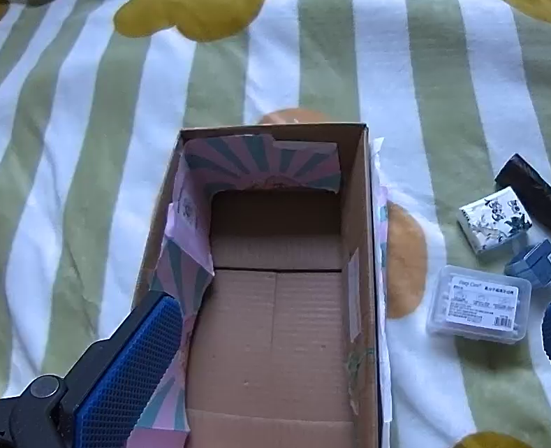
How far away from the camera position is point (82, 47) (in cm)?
55.0

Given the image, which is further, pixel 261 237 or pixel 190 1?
pixel 190 1

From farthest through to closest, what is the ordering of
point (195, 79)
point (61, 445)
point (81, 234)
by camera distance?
point (195, 79)
point (81, 234)
point (61, 445)

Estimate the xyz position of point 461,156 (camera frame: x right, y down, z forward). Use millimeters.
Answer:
(196, -70, 418)

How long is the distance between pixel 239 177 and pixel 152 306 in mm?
313

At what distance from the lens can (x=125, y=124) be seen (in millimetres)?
487

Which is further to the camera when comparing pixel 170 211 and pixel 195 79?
pixel 195 79

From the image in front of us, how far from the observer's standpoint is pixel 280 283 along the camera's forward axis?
39.1cm

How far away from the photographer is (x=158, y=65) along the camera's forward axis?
0.507 m

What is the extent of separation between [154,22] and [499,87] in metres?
0.464

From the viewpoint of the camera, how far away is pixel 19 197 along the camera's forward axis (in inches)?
18.27

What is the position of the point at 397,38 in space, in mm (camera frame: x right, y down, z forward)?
(143, -226, 473)

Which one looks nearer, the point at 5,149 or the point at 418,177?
the point at 418,177

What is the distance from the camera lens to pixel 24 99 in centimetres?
52.2

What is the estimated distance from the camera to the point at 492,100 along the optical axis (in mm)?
432

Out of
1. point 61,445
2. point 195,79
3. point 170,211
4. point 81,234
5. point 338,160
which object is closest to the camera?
point 61,445

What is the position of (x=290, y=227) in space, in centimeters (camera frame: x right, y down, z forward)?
(1.5, 0.3, 41.0)

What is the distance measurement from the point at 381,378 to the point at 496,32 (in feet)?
1.419

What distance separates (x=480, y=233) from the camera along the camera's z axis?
37.2cm

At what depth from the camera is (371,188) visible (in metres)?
0.348

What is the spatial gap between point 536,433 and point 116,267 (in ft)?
1.356

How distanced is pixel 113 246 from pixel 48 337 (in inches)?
4.84

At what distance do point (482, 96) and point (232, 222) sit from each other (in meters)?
0.314
